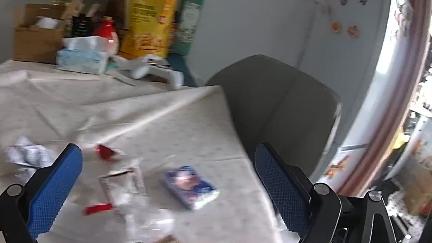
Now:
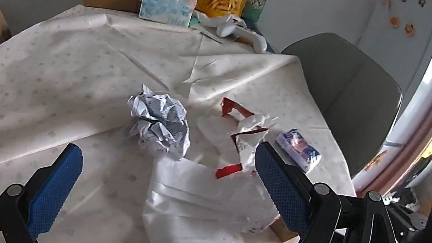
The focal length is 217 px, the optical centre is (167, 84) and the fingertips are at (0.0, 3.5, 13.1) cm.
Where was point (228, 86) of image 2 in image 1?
[121, 130]
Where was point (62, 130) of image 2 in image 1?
out of view
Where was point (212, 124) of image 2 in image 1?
[91, 168]
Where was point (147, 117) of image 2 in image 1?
[22, 163]
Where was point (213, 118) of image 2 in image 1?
[94, 162]
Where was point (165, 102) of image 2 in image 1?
[35, 151]
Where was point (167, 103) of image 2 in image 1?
[37, 152]
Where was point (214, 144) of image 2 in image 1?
[87, 186]
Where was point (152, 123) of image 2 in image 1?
[26, 168]
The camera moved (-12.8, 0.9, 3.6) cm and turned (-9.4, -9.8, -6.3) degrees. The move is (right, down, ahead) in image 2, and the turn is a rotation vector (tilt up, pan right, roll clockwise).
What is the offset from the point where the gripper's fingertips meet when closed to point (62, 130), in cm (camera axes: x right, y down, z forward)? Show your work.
In image 1: out of view, so can't triangulate
Depth by eye ≈ 21.7 cm
Right of the camera ≈ -11.6 cm
Down from the camera ≈ 5.1 cm
Offset = (right, down, depth) − fingertips = (-11.6, 5.1, 21.7) − (0.0, 3.5, 13.1) = (-11.6, 1.6, 8.6) cm
Between the fingers? no
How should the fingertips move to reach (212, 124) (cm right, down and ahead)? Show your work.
In image 1: (91, 168)
Lens distortion: too large to triangulate
Depth by eye ≈ 27.6 cm
Right of the camera ≈ 5.9 cm
Down from the camera ≈ 5.2 cm
Offset = (right, down, depth) − fingertips = (5.9, 5.2, 27.6) − (0.0, 3.5, 13.1) = (5.9, 1.7, 14.5) cm
Between the fingers? no
